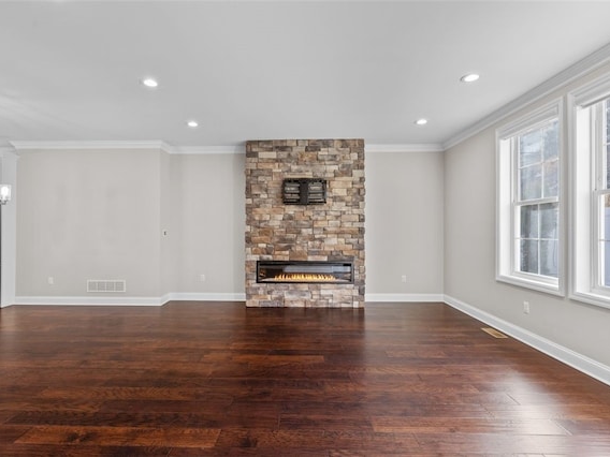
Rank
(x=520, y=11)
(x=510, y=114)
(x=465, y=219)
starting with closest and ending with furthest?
(x=520, y=11) → (x=510, y=114) → (x=465, y=219)

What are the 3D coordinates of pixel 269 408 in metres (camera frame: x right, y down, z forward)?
(-0.25, 1.22, 2.08)

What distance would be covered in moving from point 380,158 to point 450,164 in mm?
1100

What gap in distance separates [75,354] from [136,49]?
286cm

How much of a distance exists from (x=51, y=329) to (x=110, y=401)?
2320 millimetres

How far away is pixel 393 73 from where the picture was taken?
2.83 metres

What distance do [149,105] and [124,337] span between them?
8.79ft

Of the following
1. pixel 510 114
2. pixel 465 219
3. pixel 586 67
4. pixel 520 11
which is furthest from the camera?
pixel 465 219

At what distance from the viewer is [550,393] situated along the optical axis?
7.81ft

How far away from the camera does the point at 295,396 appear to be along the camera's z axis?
7.32ft

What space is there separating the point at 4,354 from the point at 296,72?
12.8ft

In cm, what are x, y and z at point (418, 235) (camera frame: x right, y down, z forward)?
(191, 12, 533)

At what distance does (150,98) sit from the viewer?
3245mm

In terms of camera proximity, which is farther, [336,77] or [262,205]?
[262,205]

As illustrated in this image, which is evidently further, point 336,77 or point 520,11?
point 336,77

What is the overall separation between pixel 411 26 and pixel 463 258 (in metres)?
3.56

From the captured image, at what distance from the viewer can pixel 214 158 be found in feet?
17.4

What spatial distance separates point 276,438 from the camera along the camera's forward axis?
1790 millimetres

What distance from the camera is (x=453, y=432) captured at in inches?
74.6

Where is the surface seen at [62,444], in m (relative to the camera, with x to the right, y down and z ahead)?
(-1.38, 1.23, 1.68)

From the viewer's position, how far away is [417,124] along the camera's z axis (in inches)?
169

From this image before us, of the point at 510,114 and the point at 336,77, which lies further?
the point at 510,114

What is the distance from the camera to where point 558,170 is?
3.05 meters
